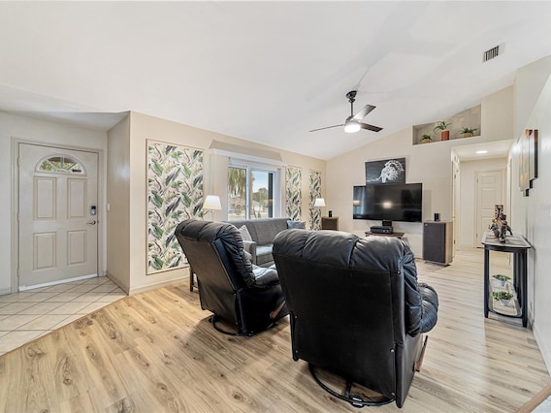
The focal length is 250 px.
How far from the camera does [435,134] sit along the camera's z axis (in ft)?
19.9

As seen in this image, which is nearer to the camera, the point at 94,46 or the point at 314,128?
the point at 94,46

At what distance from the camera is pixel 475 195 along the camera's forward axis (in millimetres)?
7082

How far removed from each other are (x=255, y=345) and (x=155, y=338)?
3.07ft

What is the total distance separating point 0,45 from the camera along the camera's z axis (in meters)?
2.13

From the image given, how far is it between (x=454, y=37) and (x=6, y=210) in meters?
6.32

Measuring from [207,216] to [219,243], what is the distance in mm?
2410

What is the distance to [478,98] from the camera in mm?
5215

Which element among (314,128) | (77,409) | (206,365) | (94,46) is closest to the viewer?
(77,409)

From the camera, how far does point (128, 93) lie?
3.04 m

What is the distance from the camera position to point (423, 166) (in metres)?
5.98

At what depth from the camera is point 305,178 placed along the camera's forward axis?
6.67 m

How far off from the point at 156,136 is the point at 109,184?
132 cm

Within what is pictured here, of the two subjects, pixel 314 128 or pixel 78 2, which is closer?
pixel 78 2

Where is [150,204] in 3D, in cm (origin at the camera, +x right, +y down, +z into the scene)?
(-183, -4, 363)

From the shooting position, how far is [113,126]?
3.90 meters

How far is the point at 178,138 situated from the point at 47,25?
1943 millimetres

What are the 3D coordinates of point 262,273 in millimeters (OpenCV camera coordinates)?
(-133, 651, 2452)

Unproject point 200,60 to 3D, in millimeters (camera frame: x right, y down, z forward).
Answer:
(-830, -1599, 2749)

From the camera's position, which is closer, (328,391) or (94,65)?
(328,391)

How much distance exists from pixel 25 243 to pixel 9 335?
5.80ft

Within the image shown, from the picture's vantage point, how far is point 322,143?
6137mm

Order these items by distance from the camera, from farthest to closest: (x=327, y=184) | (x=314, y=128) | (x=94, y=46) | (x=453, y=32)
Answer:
1. (x=327, y=184)
2. (x=314, y=128)
3. (x=453, y=32)
4. (x=94, y=46)
